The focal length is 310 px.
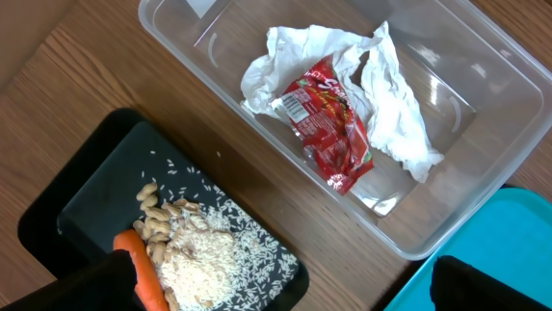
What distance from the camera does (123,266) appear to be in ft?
0.296

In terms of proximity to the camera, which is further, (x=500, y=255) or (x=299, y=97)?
(x=500, y=255)

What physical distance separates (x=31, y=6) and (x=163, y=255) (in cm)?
30.1

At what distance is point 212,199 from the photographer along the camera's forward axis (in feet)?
1.150

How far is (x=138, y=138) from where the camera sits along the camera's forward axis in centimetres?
35.8

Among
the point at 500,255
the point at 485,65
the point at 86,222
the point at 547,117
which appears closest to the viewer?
the point at 547,117

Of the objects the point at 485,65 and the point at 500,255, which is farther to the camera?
the point at 500,255

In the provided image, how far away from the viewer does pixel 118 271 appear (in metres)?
0.088

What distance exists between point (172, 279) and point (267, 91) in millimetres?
229

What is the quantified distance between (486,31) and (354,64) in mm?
114

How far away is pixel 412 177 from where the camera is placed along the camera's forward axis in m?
0.337

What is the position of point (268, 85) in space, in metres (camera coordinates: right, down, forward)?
(-0.008, -0.072, 0.322)

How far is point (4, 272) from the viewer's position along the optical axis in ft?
1.231

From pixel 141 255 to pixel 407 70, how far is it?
35.0 centimetres

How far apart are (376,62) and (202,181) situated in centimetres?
22.5

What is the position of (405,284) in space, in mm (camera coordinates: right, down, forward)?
(137, 137, 326)

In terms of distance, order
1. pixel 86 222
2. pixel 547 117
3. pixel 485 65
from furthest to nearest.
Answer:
pixel 86 222, pixel 485 65, pixel 547 117

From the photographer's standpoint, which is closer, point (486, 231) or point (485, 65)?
point (485, 65)

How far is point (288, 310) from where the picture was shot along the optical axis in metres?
0.322

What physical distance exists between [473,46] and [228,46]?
0.240 metres

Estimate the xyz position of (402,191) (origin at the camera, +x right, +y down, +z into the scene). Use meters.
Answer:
(0.138, 0.039, 0.338)

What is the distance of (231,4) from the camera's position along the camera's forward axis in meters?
0.350

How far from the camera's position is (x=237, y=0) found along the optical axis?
0.349 metres
